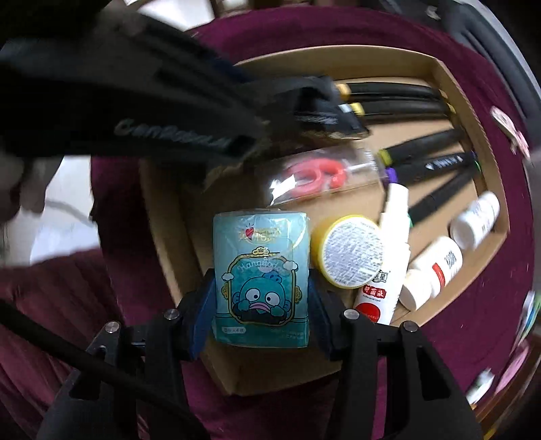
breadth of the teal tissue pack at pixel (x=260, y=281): 50 millimetres
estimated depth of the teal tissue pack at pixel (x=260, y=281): 107 millimetres
